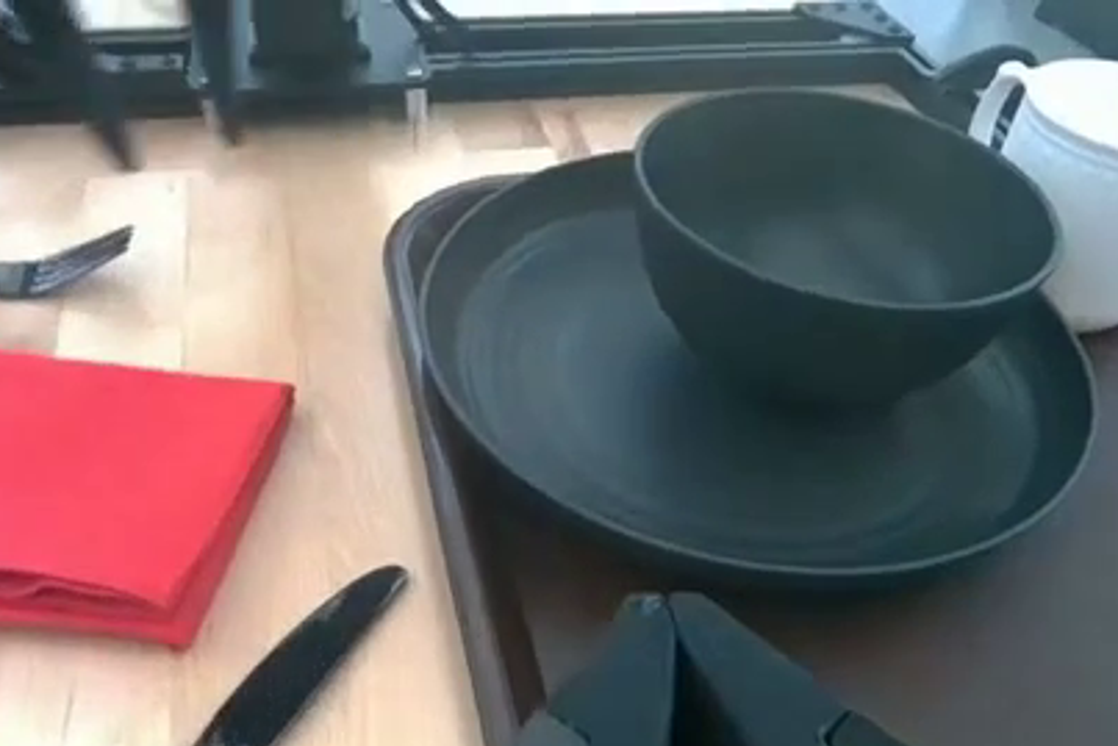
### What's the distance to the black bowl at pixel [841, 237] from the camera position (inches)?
14.6 inches.

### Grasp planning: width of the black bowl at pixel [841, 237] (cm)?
Approximately 12.7 centimetres.

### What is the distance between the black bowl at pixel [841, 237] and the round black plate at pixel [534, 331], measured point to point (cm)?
roughly 13.3 centimetres

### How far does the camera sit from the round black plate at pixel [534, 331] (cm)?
I'd estimate 35.6 centimetres.

